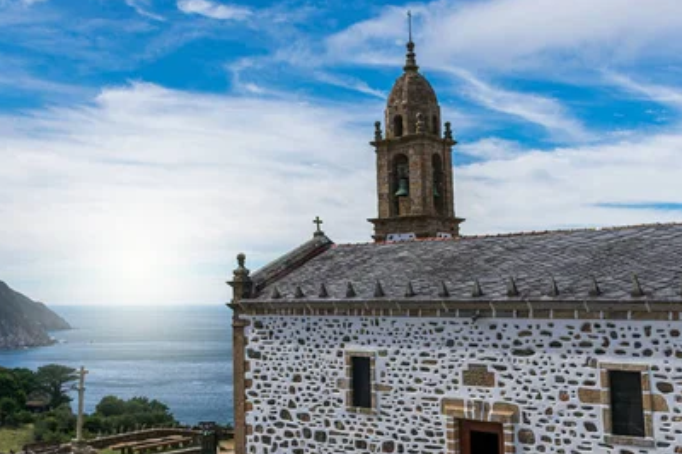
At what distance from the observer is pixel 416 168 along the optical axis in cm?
2204

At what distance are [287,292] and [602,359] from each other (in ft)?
25.1

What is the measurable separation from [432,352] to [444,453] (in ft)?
6.59

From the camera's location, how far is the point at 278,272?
1913 cm

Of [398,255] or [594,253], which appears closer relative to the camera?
[594,253]

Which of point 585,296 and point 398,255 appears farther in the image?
point 398,255

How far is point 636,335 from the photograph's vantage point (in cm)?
1291

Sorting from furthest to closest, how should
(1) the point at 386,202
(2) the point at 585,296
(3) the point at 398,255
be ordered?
(1) the point at 386,202
(3) the point at 398,255
(2) the point at 585,296

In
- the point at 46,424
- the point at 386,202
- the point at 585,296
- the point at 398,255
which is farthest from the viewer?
the point at 46,424

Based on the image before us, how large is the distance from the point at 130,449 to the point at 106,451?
1607mm

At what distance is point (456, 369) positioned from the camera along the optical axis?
48.8 ft

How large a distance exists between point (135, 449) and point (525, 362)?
14.0 meters

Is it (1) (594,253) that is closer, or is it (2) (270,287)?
(1) (594,253)

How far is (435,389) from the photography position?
596 inches

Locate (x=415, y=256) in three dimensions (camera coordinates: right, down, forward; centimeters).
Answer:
(185, 74, 1808)

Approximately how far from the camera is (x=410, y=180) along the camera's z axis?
22.3 m

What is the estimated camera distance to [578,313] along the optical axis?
44.1 ft

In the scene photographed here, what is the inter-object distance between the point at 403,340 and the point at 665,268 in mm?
5368

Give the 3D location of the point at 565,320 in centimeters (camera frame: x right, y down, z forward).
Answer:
(416, 171, 1362)

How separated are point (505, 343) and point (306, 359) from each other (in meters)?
4.97

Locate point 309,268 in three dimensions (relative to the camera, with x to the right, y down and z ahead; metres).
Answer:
(-0.86, 1.12, 19.43)

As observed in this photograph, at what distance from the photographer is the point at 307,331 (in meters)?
17.1

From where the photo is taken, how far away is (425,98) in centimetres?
2288
